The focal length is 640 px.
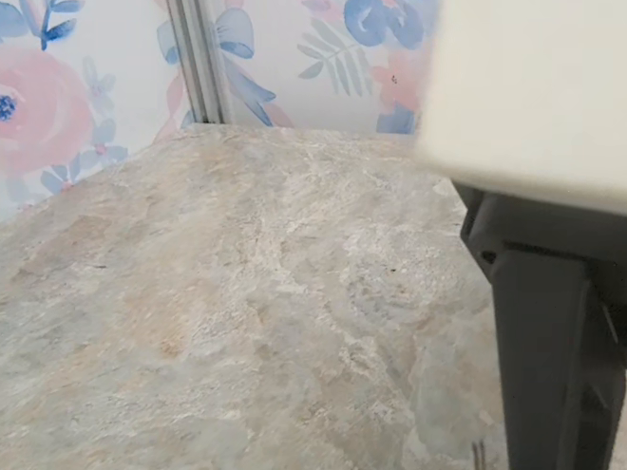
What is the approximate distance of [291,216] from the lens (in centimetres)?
58.9

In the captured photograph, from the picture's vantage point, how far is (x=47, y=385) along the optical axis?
44.5cm

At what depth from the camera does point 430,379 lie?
1.217 feet

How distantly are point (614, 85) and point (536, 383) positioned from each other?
0.259 feet

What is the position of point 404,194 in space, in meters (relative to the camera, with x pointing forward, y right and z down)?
(0.585, 0.087, -0.035)

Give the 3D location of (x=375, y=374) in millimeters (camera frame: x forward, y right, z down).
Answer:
(384, 40, 76)

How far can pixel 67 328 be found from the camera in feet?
1.623

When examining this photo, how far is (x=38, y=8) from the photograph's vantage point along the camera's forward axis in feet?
2.379

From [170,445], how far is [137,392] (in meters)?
0.055

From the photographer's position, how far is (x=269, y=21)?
0.834 metres

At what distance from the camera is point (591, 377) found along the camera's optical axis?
0.127m

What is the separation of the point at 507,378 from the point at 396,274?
35.3cm

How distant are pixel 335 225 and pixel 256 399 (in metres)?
0.200

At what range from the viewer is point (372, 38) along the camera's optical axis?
0.773 meters

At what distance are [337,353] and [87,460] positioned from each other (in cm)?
13.6

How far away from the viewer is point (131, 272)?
21.70 inches

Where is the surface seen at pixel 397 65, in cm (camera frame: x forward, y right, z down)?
(77.2, 10.7, -19.5)

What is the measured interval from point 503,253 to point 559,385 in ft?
0.086
